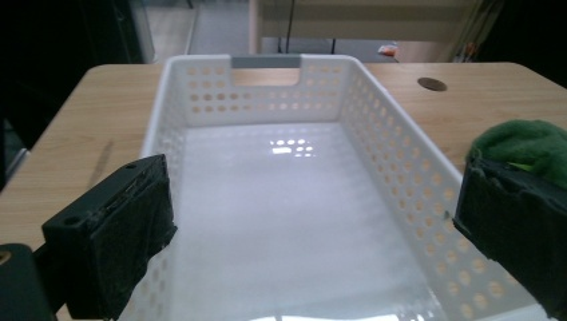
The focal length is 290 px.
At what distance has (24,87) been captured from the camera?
1.040 meters

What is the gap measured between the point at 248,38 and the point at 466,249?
2349 mm

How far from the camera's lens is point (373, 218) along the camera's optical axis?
0.867 feet

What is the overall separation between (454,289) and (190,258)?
0.192 meters

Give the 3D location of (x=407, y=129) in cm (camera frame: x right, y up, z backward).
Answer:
(10.4, 2.7, -24.3)

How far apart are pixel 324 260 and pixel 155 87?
1.097 feet

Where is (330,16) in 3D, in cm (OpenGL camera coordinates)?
(22.7, 69.2, -138.8)

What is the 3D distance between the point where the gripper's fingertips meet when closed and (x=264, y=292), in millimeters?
131

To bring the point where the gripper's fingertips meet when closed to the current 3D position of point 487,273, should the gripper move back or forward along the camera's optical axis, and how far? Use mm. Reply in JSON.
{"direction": "forward", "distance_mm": 61}

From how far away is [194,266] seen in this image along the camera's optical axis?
0.715ft

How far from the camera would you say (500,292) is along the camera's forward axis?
0.550ft

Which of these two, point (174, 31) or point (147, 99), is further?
point (174, 31)

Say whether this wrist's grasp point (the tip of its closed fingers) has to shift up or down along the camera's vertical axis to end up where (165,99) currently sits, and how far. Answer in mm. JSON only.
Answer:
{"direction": "up", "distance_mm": 60}

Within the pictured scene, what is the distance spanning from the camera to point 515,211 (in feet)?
0.227

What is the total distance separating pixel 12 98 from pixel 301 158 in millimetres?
1235

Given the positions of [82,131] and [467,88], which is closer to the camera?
[82,131]

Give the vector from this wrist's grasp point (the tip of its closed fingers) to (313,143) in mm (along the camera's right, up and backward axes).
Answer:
(25, 27, -226)

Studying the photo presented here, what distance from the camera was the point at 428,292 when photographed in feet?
0.714

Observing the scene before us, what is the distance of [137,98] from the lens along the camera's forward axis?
0.386m

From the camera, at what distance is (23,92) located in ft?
3.429

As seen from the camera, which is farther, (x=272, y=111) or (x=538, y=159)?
(x=272, y=111)

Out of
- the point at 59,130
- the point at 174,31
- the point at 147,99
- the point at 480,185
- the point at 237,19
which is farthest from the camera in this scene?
the point at 237,19

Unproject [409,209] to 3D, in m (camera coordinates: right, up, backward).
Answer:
(0.106, -0.041, -0.243)

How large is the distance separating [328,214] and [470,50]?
175.4 cm

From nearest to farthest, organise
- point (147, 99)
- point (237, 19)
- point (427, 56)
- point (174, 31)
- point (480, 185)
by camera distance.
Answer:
point (480, 185) < point (147, 99) < point (427, 56) < point (174, 31) < point (237, 19)

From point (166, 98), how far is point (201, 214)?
4.16 inches

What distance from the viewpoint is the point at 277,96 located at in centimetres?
34.4
